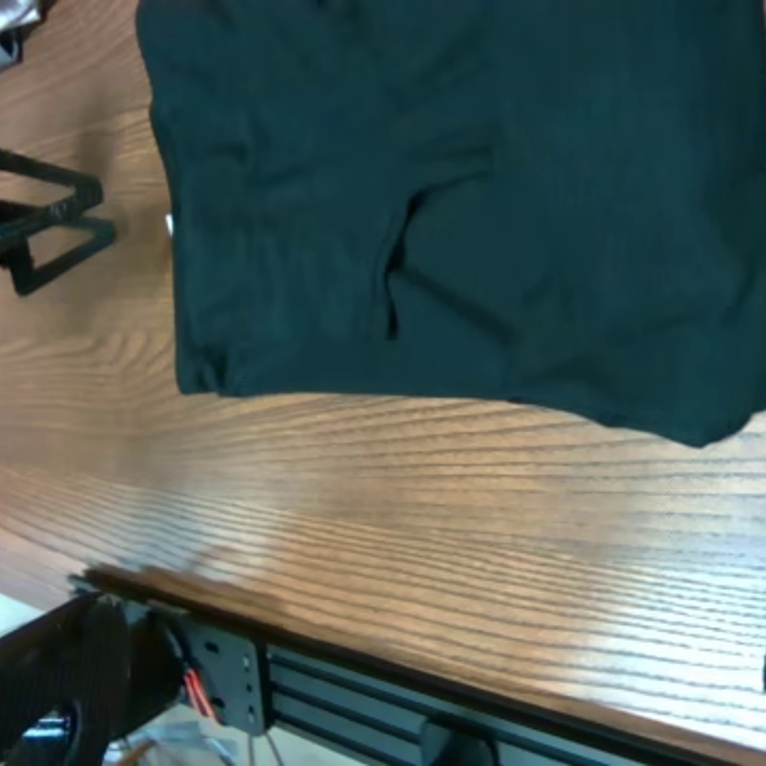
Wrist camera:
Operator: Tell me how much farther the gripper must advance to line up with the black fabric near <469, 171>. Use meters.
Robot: 0.27 meters
